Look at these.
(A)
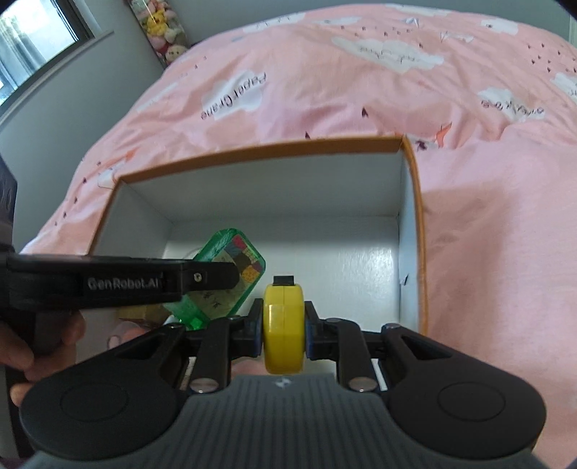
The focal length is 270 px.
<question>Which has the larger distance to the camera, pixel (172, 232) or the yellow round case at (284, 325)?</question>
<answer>pixel (172, 232)</answer>
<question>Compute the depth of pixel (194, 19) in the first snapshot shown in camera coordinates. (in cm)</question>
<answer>approximately 139.6 cm</answer>
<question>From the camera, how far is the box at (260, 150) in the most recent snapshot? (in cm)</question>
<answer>approximately 20.7 cm</answer>
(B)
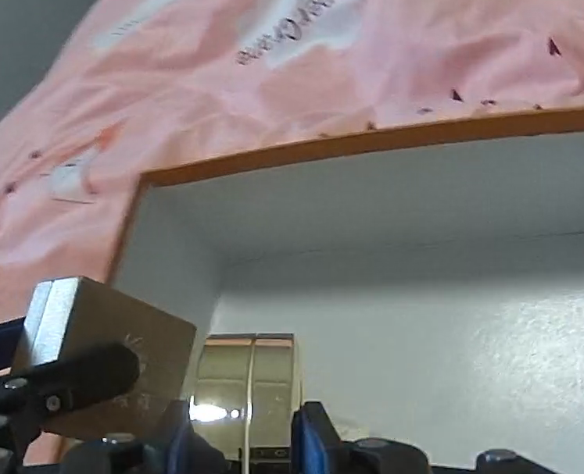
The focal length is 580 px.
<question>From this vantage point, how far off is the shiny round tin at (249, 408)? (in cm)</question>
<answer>approximately 12.9 cm</answer>
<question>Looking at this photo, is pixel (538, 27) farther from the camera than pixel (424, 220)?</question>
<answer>yes</answer>
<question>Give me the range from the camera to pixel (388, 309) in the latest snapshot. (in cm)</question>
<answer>approximately 37.2 cm</answer>
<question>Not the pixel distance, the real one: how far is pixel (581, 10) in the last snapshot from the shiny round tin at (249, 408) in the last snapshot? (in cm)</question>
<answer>approximately 46.1 cm</answer>
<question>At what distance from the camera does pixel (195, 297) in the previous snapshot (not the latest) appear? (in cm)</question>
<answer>approximately 17.7 cm</answer>
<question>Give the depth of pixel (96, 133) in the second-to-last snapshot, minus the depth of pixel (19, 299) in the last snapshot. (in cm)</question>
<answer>79.0 cm</answer>
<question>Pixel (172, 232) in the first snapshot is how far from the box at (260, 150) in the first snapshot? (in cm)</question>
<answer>approximately 20.2 cm</answer>
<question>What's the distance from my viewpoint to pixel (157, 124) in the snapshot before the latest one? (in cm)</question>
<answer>approximately 52.5 cm</answer>
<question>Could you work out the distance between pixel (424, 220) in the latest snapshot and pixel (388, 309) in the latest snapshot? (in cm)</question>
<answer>approximately 6.2 cm</answer>
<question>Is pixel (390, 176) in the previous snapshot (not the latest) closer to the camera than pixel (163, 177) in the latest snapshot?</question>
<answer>yes</answer>
